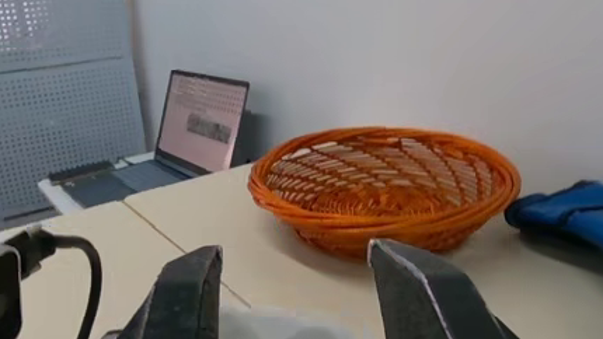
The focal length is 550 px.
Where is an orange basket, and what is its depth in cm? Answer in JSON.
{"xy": [349, 187], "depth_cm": 69.7}
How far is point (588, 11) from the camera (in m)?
0.559
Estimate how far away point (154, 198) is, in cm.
74.1
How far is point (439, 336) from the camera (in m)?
0.069
